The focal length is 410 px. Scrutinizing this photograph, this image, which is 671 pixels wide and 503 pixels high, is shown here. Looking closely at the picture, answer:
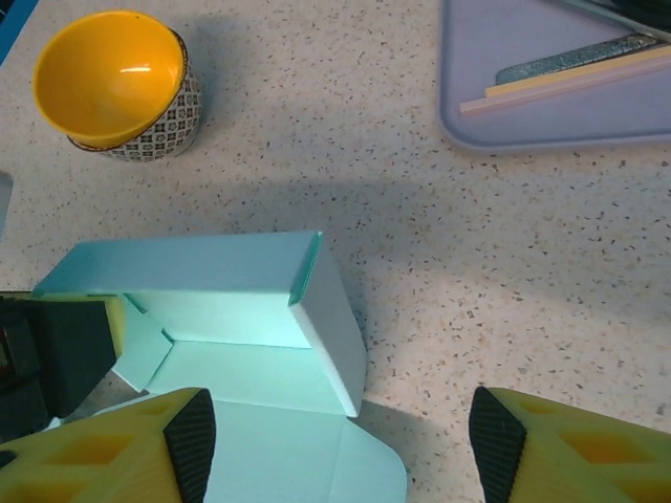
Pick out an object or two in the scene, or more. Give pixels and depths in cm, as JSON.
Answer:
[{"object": "lavender tray", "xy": [545, 105], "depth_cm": 25.9}]

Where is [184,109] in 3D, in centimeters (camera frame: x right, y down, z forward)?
(-11.4, -10.9, 30.4)

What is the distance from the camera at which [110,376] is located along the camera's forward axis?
30.7 centimetres

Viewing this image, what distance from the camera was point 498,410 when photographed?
7.8 cm

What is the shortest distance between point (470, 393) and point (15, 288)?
39.9 cm

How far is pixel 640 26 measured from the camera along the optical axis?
246 mm

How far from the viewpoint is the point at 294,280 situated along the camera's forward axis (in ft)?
0.55

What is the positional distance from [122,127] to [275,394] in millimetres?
244

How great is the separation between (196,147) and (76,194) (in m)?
0.14

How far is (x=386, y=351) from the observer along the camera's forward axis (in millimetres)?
248

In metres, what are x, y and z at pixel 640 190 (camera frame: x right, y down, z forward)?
(0.171, -0.037, 0.230)

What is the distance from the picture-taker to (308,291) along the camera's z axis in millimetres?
168

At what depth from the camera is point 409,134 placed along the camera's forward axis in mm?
289

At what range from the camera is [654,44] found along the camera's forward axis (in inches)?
9.63

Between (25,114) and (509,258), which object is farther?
(25,114)

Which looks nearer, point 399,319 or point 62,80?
point 399,319

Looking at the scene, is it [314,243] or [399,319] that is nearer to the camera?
[314,243]

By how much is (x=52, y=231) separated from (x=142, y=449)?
0.40 m
